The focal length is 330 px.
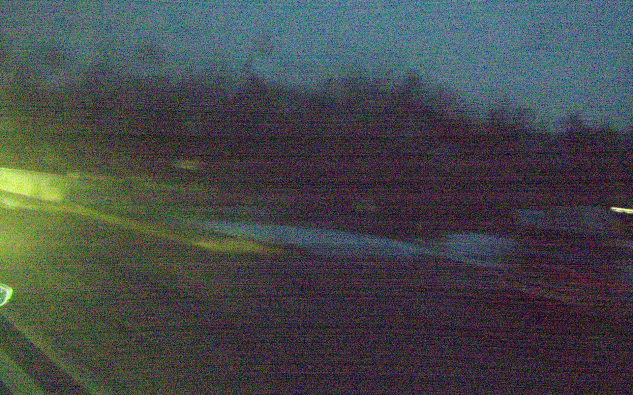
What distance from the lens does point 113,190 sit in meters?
9.48

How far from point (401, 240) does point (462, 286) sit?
6.20m

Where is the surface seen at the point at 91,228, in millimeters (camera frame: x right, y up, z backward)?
(-5647, -526, -8106)

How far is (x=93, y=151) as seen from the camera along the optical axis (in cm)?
1011

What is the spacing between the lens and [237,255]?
23.3 feet

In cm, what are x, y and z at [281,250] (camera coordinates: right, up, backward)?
(-86, -101, -771)

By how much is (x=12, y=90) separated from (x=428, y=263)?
33255 millimetres

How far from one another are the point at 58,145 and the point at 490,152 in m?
48.2

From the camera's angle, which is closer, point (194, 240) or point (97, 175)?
point (194, 240)

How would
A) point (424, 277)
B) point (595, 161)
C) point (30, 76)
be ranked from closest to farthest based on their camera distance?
point (424, 277) → point (30, 76) → point (595, 161)

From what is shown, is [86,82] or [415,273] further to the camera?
[86,82]

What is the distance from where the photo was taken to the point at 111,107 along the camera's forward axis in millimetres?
9779

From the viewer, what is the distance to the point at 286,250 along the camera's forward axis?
7879mm

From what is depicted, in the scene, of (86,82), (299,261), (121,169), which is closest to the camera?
(299,261)

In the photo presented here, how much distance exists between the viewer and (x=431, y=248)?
39.5ft

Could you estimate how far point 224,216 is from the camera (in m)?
12.7

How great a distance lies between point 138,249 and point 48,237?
1.79 meters

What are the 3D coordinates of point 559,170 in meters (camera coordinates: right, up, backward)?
(31.58, 4.51, -42.53)

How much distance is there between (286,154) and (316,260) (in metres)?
6.49

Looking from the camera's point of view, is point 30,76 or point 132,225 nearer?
point 132,225

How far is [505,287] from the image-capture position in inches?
199

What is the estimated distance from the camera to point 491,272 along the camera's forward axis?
5.14 m

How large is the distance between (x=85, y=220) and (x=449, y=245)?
13.0m
